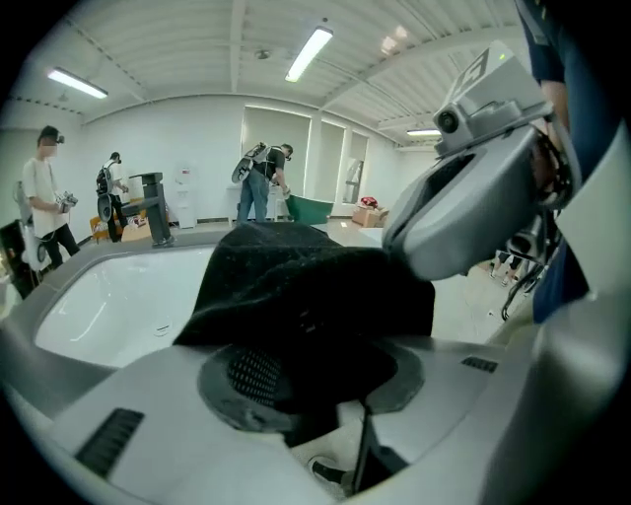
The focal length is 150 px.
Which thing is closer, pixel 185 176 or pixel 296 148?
pixel 185 176

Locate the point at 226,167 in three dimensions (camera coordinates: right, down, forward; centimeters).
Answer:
(-179.6, -170.1, 260.3)

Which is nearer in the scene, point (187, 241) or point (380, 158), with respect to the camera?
point (187, 241)

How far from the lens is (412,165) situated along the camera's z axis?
4024 mm

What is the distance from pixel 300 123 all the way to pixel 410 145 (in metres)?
3.696

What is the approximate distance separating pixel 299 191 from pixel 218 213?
2017 millimetres

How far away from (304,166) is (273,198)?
130.8 centimetres

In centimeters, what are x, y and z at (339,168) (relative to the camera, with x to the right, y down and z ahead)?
(75.9, -229.3, 387.1)

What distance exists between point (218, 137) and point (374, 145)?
4207 mm

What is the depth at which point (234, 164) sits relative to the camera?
2656 millimetres

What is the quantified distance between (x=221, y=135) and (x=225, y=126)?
0.678 ft

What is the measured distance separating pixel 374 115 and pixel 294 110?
2032mm

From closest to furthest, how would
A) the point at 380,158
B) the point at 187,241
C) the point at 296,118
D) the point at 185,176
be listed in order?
the point at 187,241, the point at 185,176, the point at 296,118, the point at 380,158

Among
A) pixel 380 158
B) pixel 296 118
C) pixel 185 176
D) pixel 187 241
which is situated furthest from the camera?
pixel 380 158

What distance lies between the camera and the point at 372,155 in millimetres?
3964

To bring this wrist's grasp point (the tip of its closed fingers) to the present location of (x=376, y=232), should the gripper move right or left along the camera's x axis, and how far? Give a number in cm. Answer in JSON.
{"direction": "right", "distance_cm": 56.2}

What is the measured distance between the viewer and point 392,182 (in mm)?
4661

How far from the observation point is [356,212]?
158.57 inches

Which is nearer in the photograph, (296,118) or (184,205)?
(184,205)

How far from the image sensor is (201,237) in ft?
1.185

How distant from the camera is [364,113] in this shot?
2.937m

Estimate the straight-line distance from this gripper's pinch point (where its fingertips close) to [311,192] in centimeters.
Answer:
399.5

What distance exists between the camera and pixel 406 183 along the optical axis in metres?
4.407

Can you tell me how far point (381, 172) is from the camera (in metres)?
4.326

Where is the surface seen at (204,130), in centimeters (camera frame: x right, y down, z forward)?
(-214.8, -235.3, 207.7)

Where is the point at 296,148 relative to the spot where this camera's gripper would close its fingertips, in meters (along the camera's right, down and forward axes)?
(-0.406, -2.479, 3.060)
